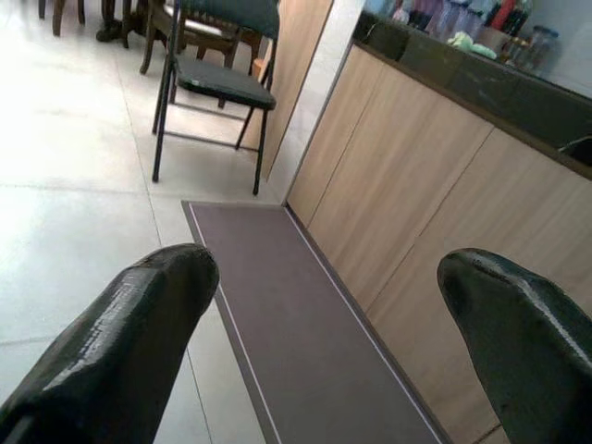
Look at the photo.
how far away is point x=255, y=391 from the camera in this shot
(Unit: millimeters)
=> ~897 millimetres
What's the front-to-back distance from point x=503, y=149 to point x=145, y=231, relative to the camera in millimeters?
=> ~278 millimetres
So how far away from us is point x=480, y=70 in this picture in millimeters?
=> ~911 millimetres
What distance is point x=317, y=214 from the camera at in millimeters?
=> ~1448 millimetres
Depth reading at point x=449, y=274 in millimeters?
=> ~101 millimetres
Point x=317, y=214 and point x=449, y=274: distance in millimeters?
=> ~1348 millimetres
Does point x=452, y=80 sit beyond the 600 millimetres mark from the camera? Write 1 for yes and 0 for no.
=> 1
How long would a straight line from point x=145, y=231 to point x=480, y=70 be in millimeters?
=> ~1025 millimetres
